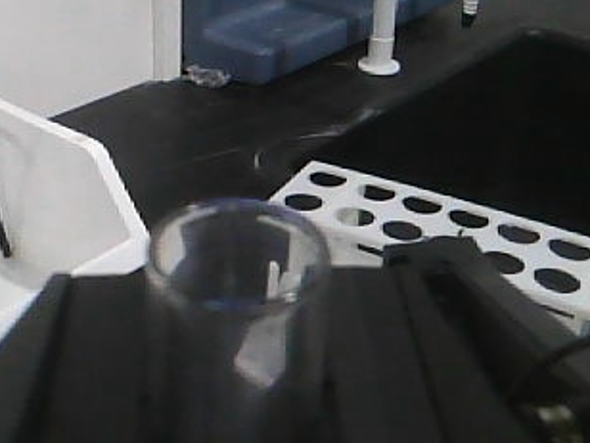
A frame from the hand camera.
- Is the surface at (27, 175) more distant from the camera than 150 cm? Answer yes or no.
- No
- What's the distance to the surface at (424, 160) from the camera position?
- 100.3 cm
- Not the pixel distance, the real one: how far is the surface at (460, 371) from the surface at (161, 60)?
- 87.2 cm
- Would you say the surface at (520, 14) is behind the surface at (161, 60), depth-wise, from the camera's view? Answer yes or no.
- Yes
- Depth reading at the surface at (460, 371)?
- 10.2 cm
